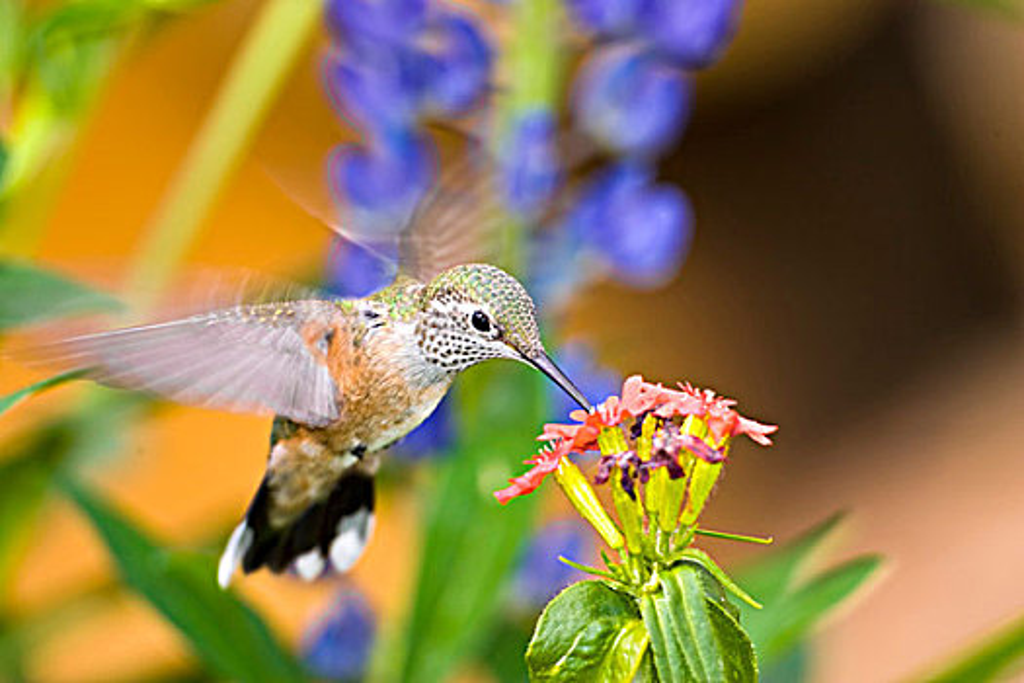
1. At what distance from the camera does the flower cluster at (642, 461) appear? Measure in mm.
The flower cluster at (642, 461) sits about 357 mm away.
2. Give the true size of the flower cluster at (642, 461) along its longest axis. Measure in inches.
1.9 in or so.
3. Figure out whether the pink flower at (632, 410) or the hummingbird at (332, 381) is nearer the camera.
It's the pink flower.
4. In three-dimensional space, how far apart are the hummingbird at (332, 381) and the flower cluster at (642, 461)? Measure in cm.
I'd say 10.6 cm.
